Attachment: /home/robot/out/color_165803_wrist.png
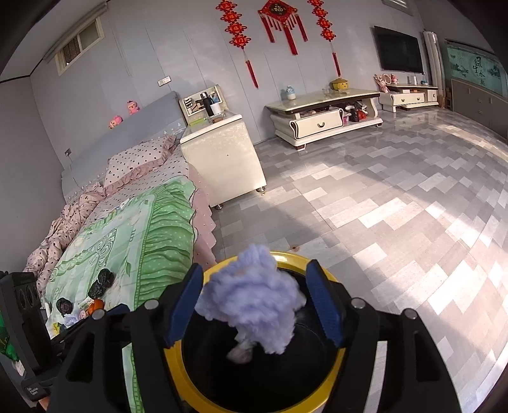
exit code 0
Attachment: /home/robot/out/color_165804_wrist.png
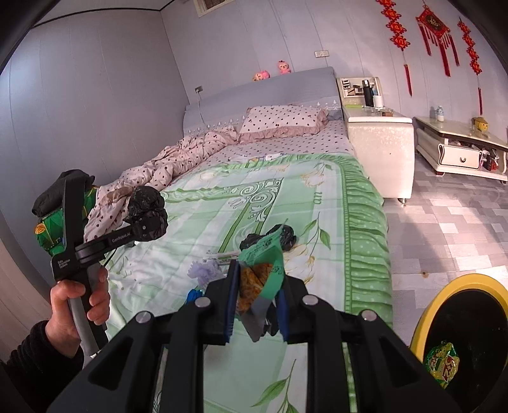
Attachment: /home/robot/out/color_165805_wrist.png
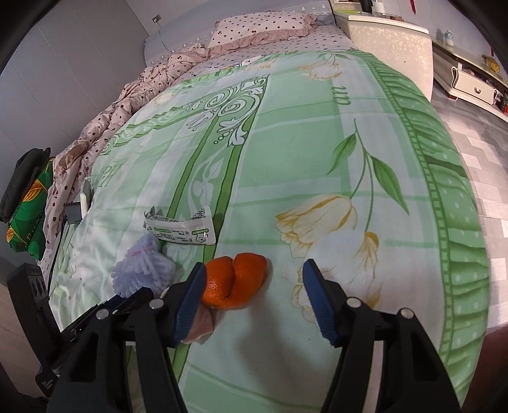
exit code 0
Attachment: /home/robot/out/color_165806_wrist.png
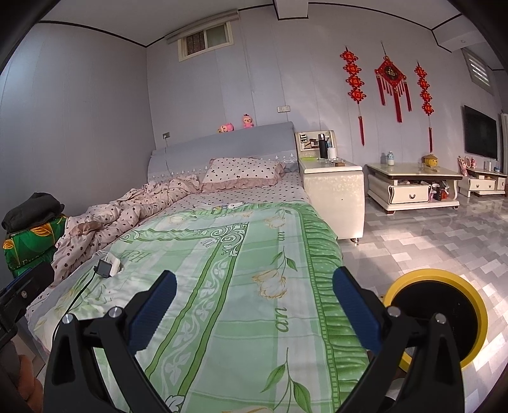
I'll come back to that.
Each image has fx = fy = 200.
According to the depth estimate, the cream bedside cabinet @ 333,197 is 131.4 cm from the camera.
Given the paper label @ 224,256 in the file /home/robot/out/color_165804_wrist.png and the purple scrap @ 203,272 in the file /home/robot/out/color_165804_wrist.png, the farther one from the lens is the paper label.
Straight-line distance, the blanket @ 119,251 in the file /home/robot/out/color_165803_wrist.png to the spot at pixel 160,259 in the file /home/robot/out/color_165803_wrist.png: 23.6 cm.
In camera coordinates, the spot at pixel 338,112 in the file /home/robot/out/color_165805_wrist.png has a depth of 20.9 cm.
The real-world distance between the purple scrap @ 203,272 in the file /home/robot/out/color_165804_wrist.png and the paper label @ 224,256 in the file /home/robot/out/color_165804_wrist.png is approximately 7.3 cm.
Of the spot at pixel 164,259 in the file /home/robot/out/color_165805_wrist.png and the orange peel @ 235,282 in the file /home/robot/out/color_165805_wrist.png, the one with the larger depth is the spot at pixel 164,259 in the file /home/robot/out/color_165805_wrist.png.
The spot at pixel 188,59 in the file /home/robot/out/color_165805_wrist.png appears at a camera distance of 106.5 cm.
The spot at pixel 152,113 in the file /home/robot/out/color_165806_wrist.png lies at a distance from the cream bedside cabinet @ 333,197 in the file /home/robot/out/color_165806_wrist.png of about 283.0 cm.
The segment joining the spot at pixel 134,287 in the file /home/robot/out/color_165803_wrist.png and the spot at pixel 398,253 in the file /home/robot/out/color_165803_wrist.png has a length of 102.9 cm.
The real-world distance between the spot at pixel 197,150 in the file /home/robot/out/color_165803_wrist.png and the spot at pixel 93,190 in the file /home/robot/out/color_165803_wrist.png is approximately 133.8 cm.
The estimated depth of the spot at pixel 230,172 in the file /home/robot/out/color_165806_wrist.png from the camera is 186.0 cm.
